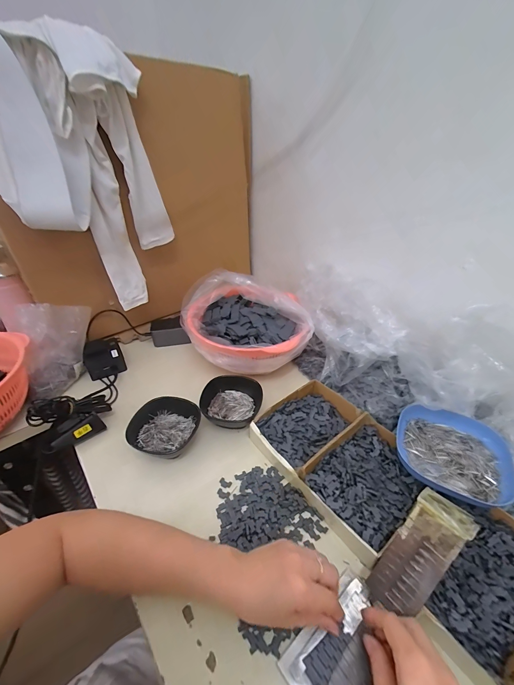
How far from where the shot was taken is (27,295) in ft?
1.938

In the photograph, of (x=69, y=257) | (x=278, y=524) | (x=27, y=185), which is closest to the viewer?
(x=278, y=524)

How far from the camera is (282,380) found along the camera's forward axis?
606 mm

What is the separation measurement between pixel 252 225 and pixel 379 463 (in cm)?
65.9

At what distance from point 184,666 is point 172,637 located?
2.7 centimetres

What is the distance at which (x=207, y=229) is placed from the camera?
3.059 feet

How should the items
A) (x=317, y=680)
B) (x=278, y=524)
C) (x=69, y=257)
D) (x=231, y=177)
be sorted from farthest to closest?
(x=231, y=177) > (x=69, y=257) > (x=278, y=524) > (x=317, y=680)

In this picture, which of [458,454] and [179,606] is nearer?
[179,606]

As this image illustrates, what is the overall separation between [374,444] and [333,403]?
10.4 centimetres

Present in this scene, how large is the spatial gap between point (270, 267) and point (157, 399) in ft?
1.736

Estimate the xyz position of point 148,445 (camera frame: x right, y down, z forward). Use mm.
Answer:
(-170, 162, 445)

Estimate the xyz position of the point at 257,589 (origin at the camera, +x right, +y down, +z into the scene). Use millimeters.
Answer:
(1, 234, 269)

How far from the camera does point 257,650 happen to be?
289 mm

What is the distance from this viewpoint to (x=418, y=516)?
0.317m

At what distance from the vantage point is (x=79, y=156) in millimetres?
491

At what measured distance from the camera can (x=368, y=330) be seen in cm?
48.5

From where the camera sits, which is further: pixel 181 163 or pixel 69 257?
pixel 181 163

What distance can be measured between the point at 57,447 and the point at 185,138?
2.189 ft

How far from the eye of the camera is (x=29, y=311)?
1.765 feet

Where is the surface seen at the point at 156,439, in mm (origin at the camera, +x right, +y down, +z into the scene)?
(-161, 155, 452)

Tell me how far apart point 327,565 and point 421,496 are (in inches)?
5.16

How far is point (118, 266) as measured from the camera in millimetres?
584

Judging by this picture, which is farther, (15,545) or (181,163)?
(181,163)
